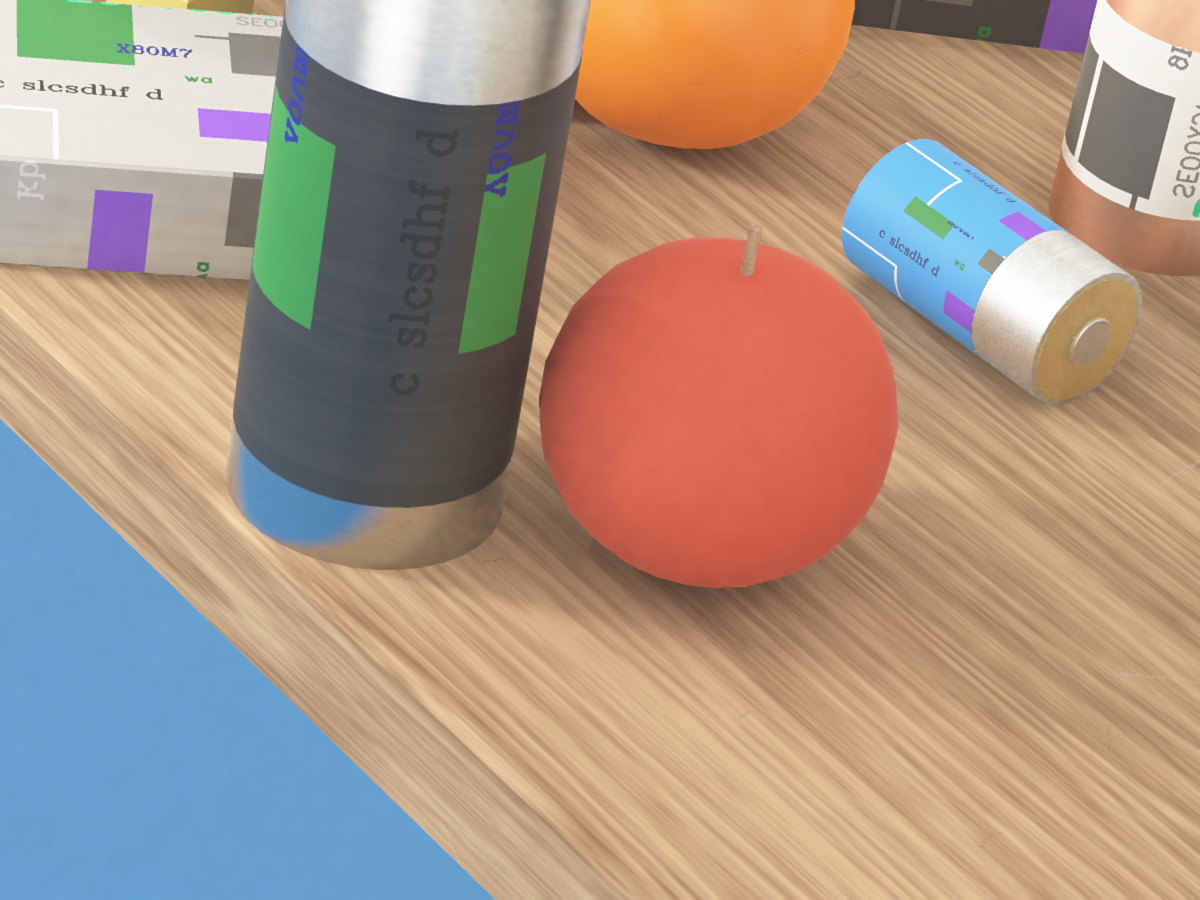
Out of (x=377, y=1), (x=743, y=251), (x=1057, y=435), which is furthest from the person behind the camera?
(x=1057, y=435)

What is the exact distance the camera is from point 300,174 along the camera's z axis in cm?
79.8

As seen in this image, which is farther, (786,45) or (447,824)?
(786,45)

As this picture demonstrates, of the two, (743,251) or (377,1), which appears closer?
(377,1)

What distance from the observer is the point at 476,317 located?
810mm

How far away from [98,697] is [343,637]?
123.5cm

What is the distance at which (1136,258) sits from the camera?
0.98 meters

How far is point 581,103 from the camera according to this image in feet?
3.21

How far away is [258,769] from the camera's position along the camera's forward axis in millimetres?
2015

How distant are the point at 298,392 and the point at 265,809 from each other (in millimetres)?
1189

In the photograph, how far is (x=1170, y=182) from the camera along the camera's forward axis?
0.96m

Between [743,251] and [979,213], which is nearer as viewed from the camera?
[743,251]

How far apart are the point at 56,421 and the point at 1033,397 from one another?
0.687ft

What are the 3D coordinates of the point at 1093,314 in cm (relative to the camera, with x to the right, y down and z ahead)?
(10.5, -2.9, 91.4)

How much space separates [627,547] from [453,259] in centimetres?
7.0

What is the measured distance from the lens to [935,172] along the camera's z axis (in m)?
0.94

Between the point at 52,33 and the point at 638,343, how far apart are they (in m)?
0.19

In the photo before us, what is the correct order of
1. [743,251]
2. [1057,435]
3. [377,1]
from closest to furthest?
[377,1], [743,251], [1057,435]

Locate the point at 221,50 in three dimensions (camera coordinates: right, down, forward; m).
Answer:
(-0.083, -0.088, 0.943)

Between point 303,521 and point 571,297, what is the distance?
12.0 cm

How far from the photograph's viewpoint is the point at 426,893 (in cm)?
196.0

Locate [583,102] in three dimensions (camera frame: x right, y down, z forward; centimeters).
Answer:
(-0.4, -7.9, 97.6)

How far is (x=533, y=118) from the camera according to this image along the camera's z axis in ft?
2.59
